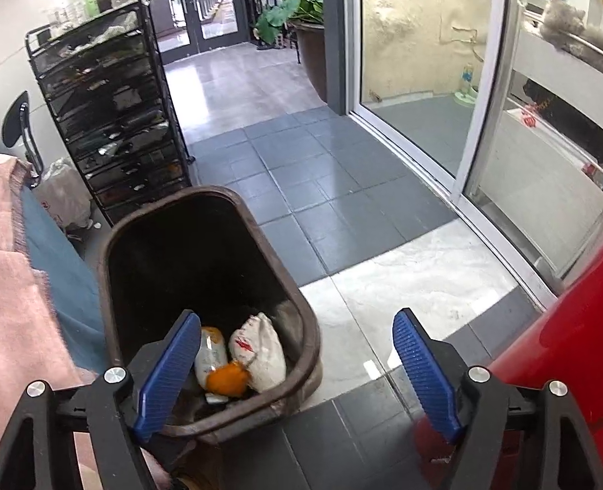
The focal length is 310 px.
Query: If I'm looking through this camera, how far away is the point at [519, 166], in cm?
Result: 75.7 cm
Query: The point at [202, 363] and the point at [87, 213]: distance, in cm?
Result: 112.5 cm
Query: Estimate the true distance between the point at [341, 138] and the point at [491, 233]. Measure in cm.
Result: 82.1 cm
Query: What's the distance from my viewpoint to the point at [491, 233], in cm?
Result: 90.4 cm
Query: Calculate the distance from the point at [459, 241] to the point at [432, 127]. Measure in cm.
Result: 67.3 cm
Query: Seen from the camera, which is farther off, the point at [459, 241] or the point at [87, 213]?
Result: The point at [87, 213]
